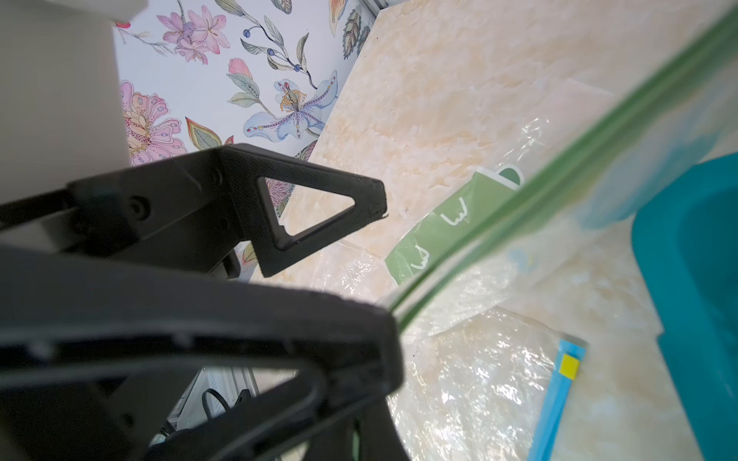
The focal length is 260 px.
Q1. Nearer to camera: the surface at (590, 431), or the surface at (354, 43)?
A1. The surface at (590, 431).

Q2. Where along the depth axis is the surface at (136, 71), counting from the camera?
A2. Approximately 0.407 m.

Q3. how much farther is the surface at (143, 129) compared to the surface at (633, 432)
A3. Approximately 0.274 m.

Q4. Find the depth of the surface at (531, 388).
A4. Approximately 0.204 m.

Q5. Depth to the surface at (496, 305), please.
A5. Approximately 0.238 m.

